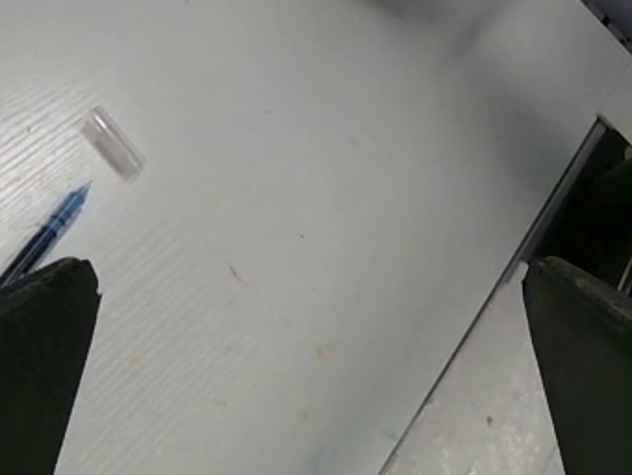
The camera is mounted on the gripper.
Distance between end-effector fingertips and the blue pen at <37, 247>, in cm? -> That's about 25.6 cm.
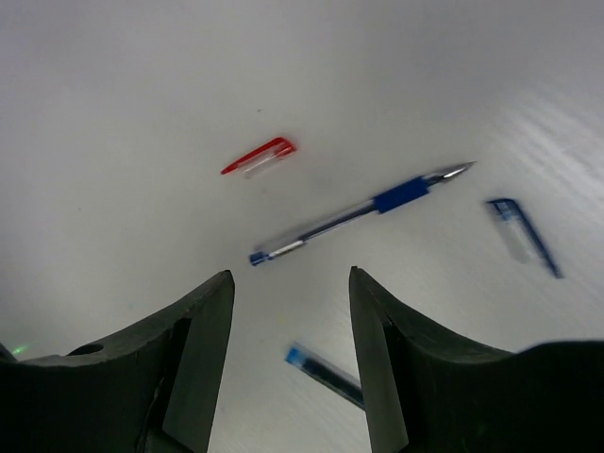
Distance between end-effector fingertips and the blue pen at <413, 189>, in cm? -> That's about 8.8 cm.
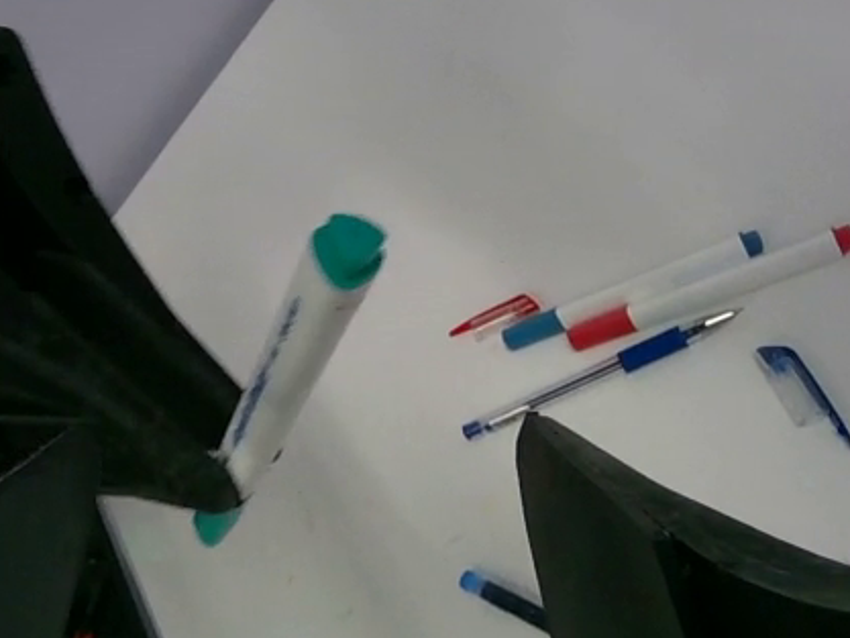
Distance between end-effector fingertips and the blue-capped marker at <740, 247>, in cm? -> That's about 26.7 cm.
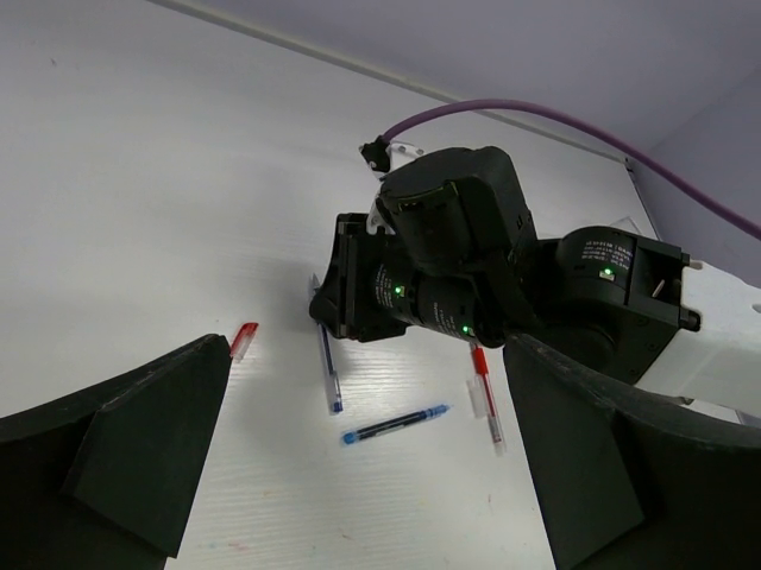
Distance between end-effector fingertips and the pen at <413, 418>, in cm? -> That's about 30.6 cm.
